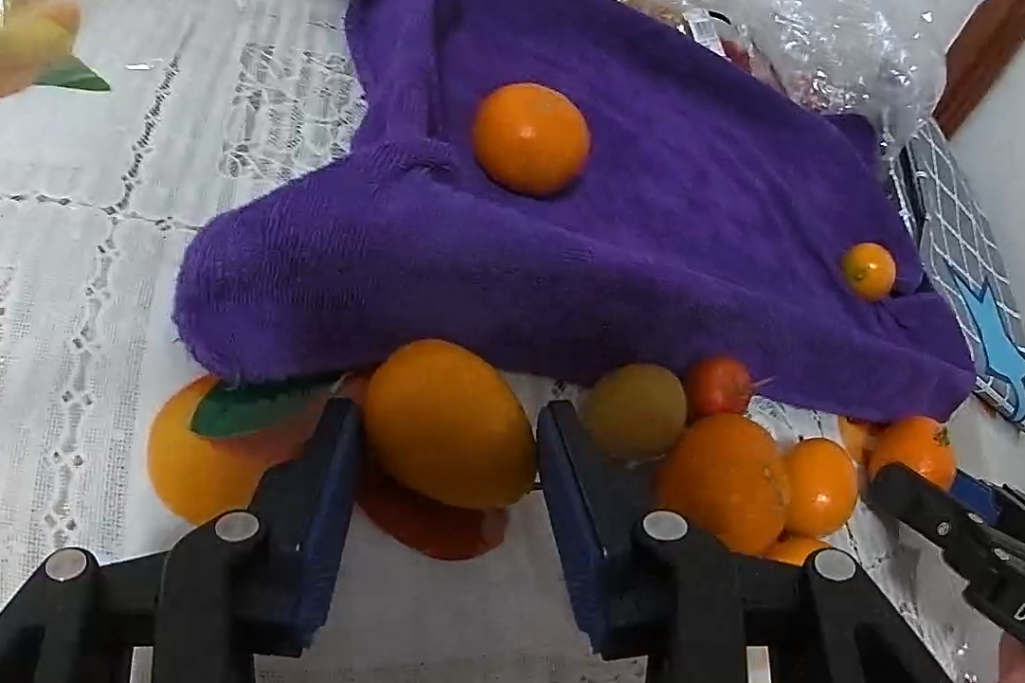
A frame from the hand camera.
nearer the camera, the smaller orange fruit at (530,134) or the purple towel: the smaller orange fruit
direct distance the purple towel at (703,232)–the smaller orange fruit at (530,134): 101 mm
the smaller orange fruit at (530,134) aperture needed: 40 mm
